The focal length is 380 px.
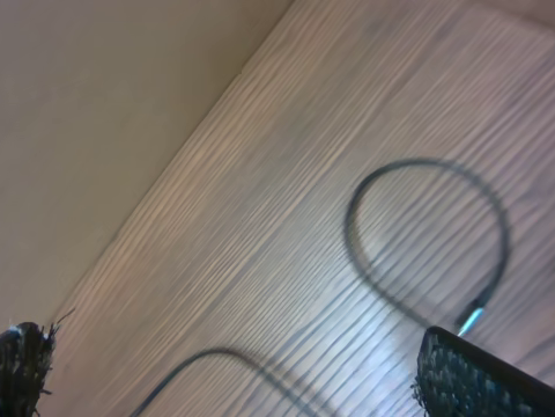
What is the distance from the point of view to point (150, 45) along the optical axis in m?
0.352

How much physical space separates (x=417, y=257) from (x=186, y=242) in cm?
24.7

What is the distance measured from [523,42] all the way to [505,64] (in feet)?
0.071

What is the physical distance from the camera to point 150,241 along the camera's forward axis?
0.455 metres

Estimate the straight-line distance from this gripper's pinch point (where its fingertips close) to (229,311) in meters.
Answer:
0.312

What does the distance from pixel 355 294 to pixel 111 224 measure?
30.9cm

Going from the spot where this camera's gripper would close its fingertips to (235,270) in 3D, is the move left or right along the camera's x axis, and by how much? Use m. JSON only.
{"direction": "left", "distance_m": 0.036}

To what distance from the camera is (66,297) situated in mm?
487

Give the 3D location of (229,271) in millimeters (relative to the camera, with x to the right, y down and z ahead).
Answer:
(-53, 68, 403)

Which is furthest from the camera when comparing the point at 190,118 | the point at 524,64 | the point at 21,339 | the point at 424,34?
the point at 190,118

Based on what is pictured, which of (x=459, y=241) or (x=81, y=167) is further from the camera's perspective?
(x=81, y=167)

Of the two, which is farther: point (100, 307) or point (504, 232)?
point (100, 307)

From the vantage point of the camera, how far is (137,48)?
34.4 centimetres

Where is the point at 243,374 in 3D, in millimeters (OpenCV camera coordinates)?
(-35, 167, 375)

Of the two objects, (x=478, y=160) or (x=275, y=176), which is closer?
(x=478, y=160)

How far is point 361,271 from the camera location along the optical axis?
1.152ft

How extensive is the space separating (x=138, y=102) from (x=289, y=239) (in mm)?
213

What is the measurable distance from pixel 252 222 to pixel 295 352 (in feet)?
0.447

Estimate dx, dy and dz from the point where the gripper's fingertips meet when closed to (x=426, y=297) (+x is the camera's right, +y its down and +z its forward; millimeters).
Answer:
(133, 39, 232)

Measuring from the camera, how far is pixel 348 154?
37.8 cm

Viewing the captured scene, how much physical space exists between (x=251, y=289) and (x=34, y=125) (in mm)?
261

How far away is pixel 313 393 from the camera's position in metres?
0.345

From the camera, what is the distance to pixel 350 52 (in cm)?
39.8

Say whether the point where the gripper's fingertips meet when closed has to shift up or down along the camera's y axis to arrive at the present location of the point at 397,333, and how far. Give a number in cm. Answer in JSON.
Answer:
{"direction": "down", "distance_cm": 7.1}

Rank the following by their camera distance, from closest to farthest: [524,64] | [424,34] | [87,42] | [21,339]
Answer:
[21,339]
[87,42]
[524,64]
[424,34]

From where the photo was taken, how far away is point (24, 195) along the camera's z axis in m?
0.355

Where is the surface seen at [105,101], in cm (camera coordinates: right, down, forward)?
(-17.0, -10.6, 35.5)
